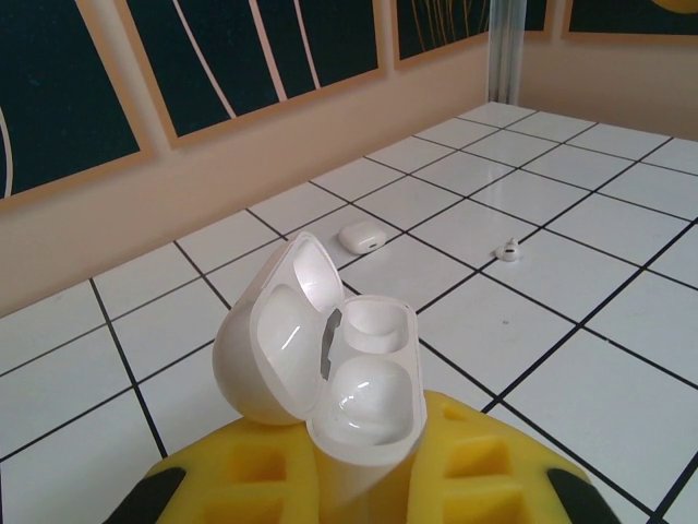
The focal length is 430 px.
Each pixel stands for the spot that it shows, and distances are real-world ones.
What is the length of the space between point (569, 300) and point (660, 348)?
2.81 inches

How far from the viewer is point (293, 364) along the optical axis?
0.077 meters

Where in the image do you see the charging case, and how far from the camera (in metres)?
(365,393), 0.084 metres

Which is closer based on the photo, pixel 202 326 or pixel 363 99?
pixel 202 326

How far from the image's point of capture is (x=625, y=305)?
1.135ft

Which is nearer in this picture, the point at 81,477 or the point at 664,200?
the point at 81,477

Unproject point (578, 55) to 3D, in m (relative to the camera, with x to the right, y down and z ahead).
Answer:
(0.365, -0.329, 0.673)

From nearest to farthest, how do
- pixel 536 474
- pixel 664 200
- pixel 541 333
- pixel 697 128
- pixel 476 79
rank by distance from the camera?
pixel 536 474, pixel 541 333, pixel 664 200, pixel 697 128, pixel 476 79

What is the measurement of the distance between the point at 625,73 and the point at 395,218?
446 mm

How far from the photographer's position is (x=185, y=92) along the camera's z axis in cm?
47.8

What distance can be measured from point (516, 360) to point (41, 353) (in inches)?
16.38

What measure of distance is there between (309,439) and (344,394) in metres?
0.014

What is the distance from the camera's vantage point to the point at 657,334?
319 mm

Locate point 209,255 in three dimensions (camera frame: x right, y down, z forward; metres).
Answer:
(-0.155, -0.010, 0.488)

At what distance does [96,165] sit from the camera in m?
0.453

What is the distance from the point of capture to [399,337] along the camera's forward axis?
4.12 inches

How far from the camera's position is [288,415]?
0.229ft

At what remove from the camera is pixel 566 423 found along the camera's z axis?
27.4 cm
